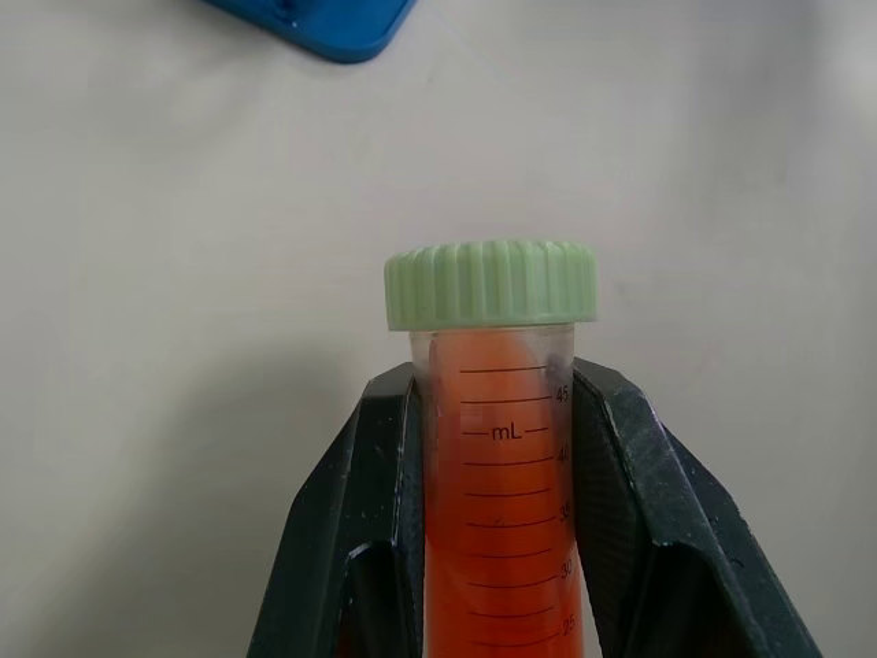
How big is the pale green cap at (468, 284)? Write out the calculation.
Actual span: about 3.2 cm
Endpoints: (385, 289), (594, 279)
Span in pixels = sqrt((594 - 385)^2 + (289 - 279)^2) = 209 px
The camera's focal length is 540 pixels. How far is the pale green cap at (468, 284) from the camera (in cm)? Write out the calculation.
Distance = focal length * actual span / span in pixels = 540 * 3.2 / 209 = 8.3 cm
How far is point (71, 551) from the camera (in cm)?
10.1
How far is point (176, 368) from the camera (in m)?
0.117
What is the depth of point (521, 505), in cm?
7.9
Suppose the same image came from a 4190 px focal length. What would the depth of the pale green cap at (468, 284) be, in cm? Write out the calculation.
Distance = focal length * actual span / span in pixels = 4190 * 3.2 / 209 = 64.2 cm
